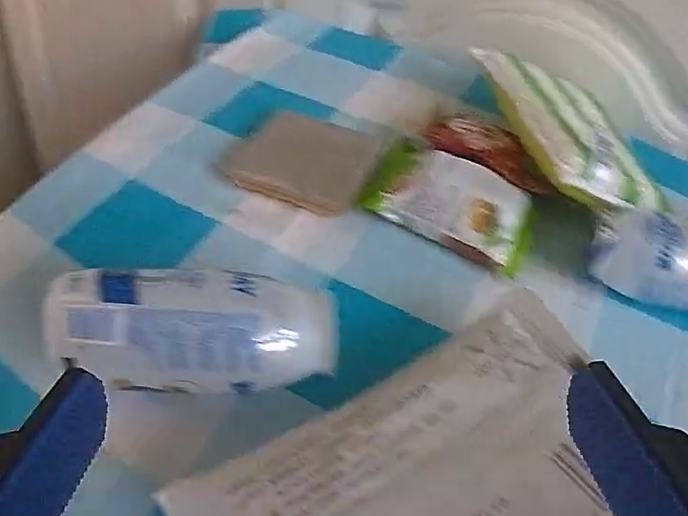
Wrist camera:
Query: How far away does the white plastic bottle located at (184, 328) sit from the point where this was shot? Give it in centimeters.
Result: 16.6 cm
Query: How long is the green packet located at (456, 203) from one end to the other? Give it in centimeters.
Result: 7.9 cm
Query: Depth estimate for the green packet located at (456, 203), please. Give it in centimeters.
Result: 24.9 cm
